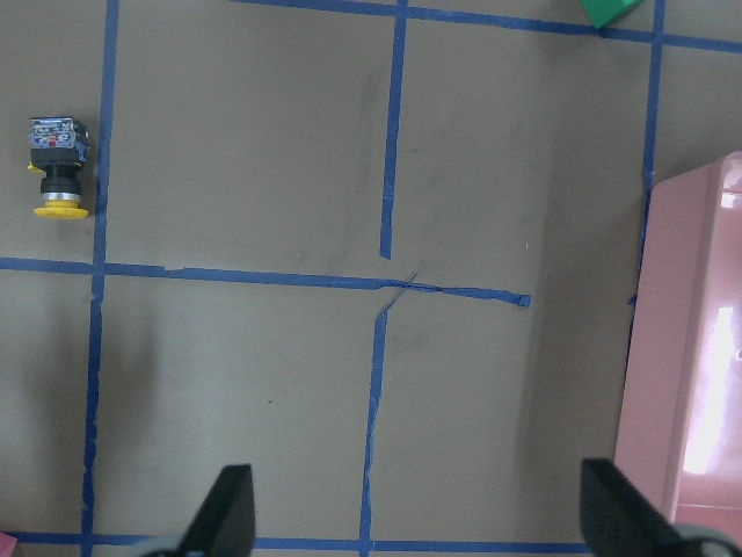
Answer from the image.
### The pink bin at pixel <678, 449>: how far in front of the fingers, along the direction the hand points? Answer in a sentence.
The remaining forward travel before the fingers are even with the pink bin at pixel <678, 449> is 9.5 inches.

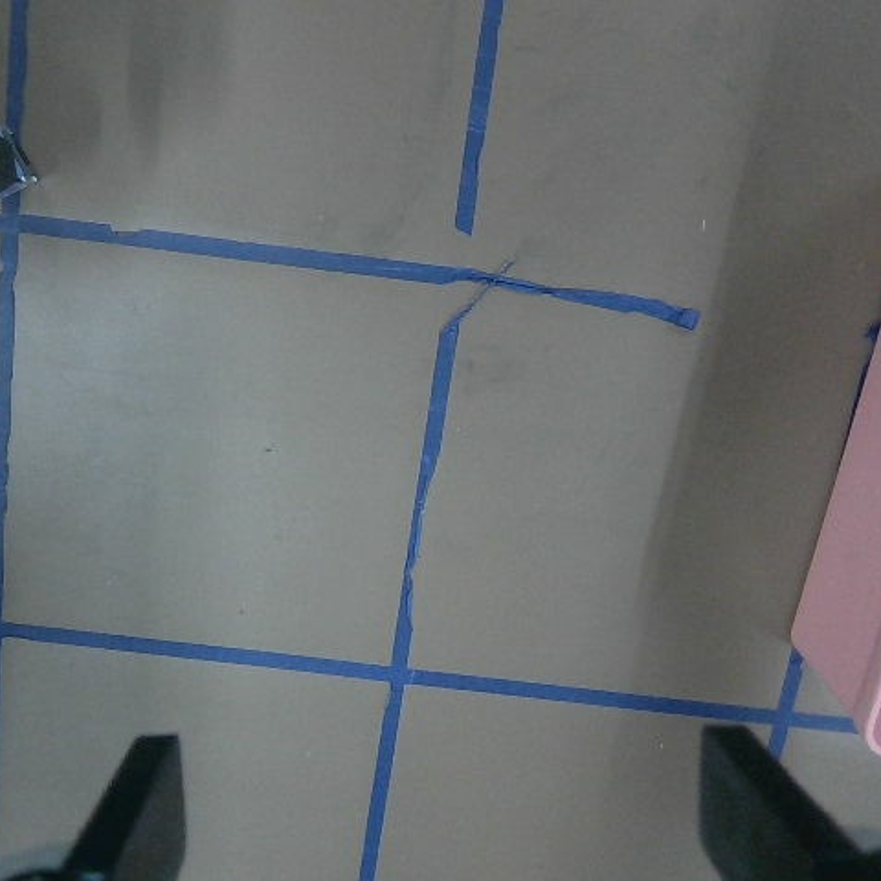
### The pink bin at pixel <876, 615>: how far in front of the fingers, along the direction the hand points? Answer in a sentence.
The remaining forward travel before the fingers are even with the pink bin at pixel <876, 615> is 10.3 inches.

